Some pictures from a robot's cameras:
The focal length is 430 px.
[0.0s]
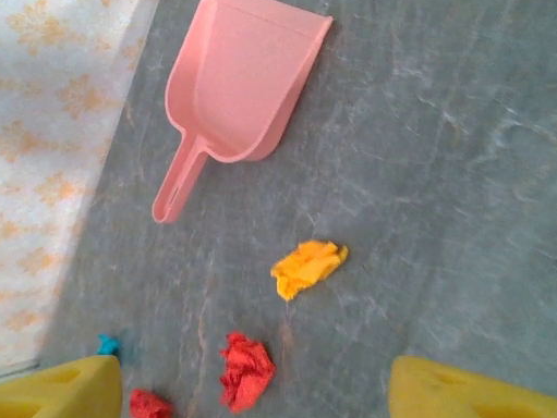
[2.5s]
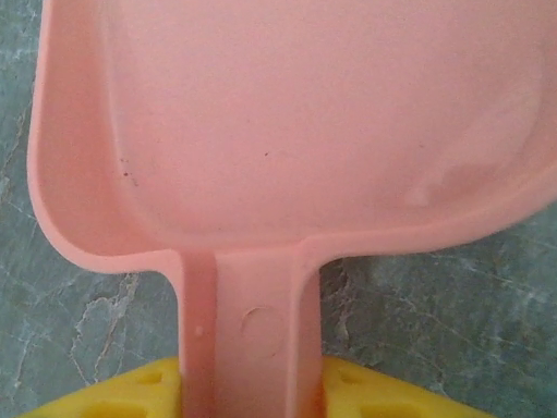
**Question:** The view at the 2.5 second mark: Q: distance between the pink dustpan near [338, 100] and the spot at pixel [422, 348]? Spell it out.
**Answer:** Seven centimetres

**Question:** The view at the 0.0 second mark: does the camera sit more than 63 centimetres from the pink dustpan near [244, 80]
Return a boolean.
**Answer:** False

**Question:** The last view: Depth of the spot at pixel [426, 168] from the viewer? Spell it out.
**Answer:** Ten centimetres

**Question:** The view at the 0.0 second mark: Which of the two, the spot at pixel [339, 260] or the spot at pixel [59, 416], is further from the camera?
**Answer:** The spot at pixel [339, 260]

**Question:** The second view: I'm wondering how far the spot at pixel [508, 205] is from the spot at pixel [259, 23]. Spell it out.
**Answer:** Eight centimetres

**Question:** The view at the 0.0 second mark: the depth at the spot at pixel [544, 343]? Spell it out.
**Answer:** Twenty-two centimetres

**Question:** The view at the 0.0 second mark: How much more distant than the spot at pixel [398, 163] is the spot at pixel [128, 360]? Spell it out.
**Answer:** Twenty-four centimetres

